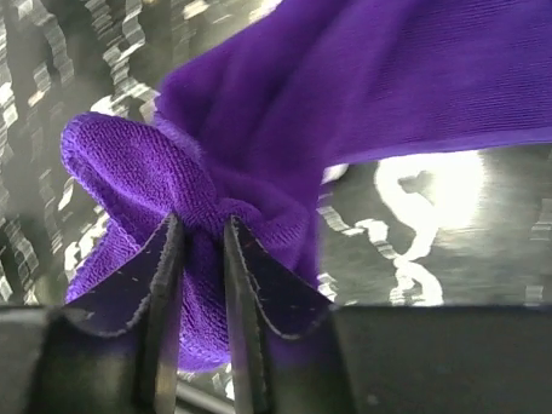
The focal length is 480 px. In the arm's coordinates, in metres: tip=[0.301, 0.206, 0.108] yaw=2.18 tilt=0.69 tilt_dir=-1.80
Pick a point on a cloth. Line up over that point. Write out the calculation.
Cloth: at (433, 33)
Going straight down, the gripper lands at: (202, 226)
Offset right in the picture ≈ 0.052 m
Offset up in the picture ≈ 0.053 m
Picture right, in the arm's axes = (cos(yaw), sin(yaw)) = (cos(2.18), sin(2.18)) = (-0.572, 0.820)
Picture up, in the arm's axes = (-sin(yaw), cos(yaw)) = (-0.820, -0.572)
Move = offset right × picture right + offset up × picture up = 0.052 × (-0.572, 0.820) + 0.053 × (-0.820, -0.572) = (-0.073, 0.012) m
Goal = tip + move = (0.301, 0.206) + (-0.073, 0.012) = (0.228, 0.218) m
Length of the move = √((-0.073)² + 0.012²) = 0.074 m
Lined up already (within 0.02 m)? 0.074 ≥ 0.02, so no
